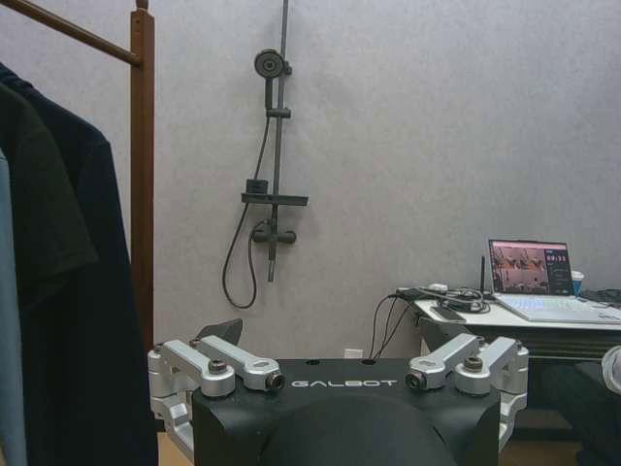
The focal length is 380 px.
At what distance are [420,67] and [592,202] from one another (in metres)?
1.014

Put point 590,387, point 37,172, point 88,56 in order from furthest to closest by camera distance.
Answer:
point 88,56, point 590,387, point 37,172

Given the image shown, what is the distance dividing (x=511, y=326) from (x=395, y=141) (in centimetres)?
89.2

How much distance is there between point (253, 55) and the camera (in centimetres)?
162.6

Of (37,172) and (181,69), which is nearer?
(37,172)

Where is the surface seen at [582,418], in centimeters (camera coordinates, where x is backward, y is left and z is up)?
(-104.5, -74.2, -49.7)

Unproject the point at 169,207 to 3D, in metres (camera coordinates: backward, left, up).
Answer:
(-1.671, 0.630, 0.136)

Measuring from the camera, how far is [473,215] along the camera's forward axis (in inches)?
68.43

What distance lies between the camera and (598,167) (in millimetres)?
1744

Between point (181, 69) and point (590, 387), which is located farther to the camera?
point (181, 69)

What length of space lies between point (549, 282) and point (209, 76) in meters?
1.662

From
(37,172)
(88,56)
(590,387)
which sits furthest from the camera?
(88,56)

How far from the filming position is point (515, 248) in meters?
1.579

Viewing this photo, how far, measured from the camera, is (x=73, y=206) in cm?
44.1

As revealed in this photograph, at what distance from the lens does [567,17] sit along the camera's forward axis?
167.2 cm

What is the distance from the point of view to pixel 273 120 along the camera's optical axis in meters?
1.648

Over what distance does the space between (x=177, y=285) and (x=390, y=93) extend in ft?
4.170

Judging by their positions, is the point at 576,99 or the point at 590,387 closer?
the point at 590,387

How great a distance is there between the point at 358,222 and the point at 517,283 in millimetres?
697

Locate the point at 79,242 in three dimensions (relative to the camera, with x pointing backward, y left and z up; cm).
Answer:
(-43.9, 27.1, -0.4)

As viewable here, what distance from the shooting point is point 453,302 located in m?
1.424

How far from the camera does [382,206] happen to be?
1.715 meters

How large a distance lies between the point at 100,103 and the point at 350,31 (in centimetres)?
111.7
